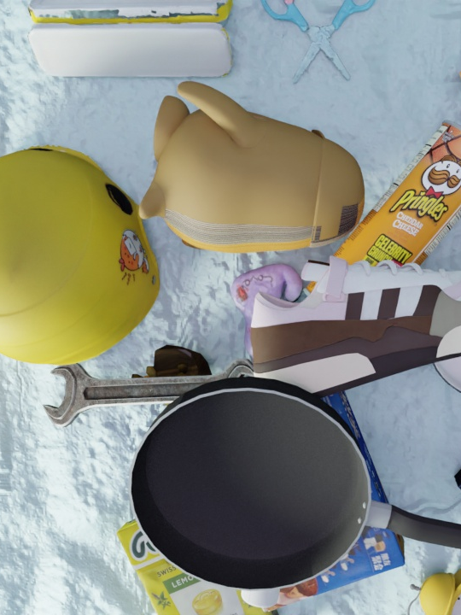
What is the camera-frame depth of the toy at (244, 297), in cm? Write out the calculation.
Opposite edges: (303, 281), (245, 349)
Actual span parallel to the image plane: about 9.2 cm
Span in pixels = sqrt((303 - 245)^2 + (349 - 281)^2) = 89 px
Focal length: about 780 px
Distance from the camera = focal length * actual span / span in pixels = 780 * 9.2 / 89 = 80.6 cm
